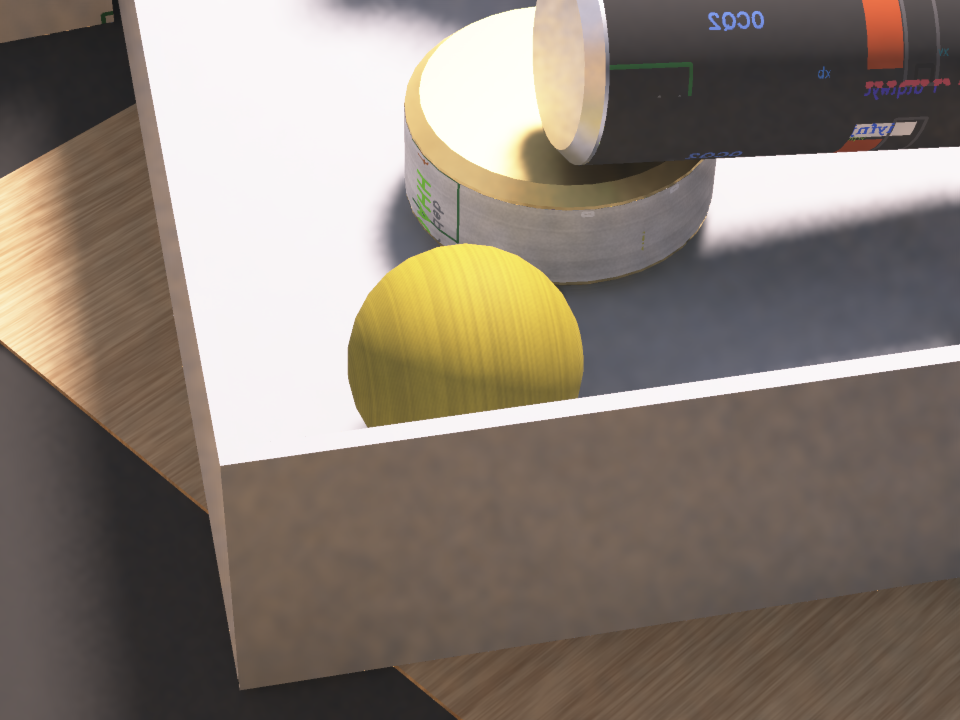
Between the ball @ (462, 338) and the point at (210, 133), the distance is 16 centimetres.
When the point at (811, 586) and the point at (210, 133) are compared by distance to the camera, the closer is the point at (811, 586).
The camera sees the point at (557, 29) at a depth of 60 centimetres.
Of the two, the point at (366, 70) and the ball @ (462, 338), the one nearest the camera is the ball @ (462, 338).
